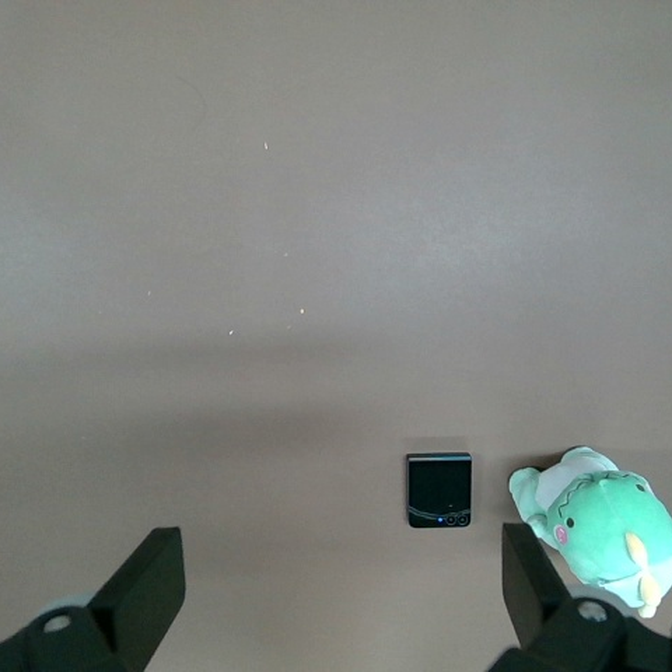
Q: If this photo were rotated 180 degrees, would the green plush toy end up left of centre?
A: yes
Q: Should someone behind the camera, looking the same way, grab the green plush toy with their right or left hand if they want to reach across their body?
A: left
